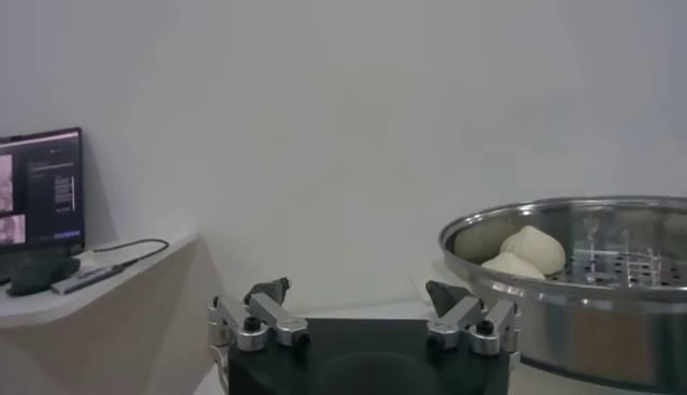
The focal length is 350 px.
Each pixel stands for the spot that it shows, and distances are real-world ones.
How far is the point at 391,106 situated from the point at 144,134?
0.52 meters

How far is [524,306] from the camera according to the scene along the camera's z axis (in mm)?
267

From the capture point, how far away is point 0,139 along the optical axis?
29.75 inches

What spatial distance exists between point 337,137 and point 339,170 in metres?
0.06

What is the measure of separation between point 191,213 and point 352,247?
348 mm

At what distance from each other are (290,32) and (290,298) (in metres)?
0.54

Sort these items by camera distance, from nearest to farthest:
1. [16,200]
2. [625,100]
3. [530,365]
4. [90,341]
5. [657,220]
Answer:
1. [530,365]
2. [657,220]
3. [625,100]
4. [16,200]
5. [90,341]

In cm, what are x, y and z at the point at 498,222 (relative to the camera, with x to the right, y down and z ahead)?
(20.2, 3.1, 46.4)

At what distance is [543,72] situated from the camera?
644mm

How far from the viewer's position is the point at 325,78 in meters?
0.69

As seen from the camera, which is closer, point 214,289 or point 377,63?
point 377,63

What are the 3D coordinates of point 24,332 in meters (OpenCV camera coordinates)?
(-0.750, 0.311, 0.818)

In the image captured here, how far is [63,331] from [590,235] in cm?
106.2

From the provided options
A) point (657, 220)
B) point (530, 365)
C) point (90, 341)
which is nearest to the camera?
point (530, 365)

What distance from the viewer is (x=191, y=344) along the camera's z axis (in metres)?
0.79

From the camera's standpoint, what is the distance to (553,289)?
248 mm

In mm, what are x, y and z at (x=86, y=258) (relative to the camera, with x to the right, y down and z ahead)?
(-448, 102, 606)

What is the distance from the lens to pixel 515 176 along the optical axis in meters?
0.67

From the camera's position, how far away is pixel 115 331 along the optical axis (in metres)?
0.80

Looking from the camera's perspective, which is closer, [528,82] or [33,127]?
[528,82]

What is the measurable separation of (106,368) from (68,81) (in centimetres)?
65.1

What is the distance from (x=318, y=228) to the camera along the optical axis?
725 millimetres
